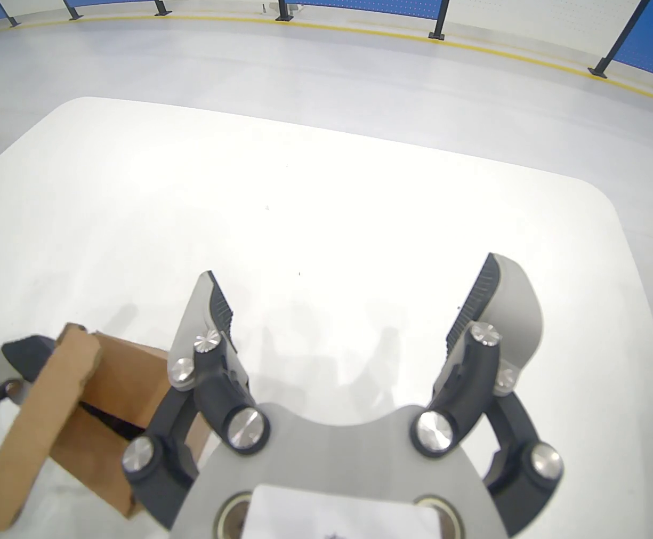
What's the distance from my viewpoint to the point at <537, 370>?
around 23.3 centimetres
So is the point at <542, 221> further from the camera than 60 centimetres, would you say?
no
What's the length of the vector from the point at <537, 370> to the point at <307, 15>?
around 340.7 centimetres
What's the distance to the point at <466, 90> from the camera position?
around 169.0 centimetres
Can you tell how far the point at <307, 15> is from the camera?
around 233.6 centimetres
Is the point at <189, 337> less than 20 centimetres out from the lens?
yes
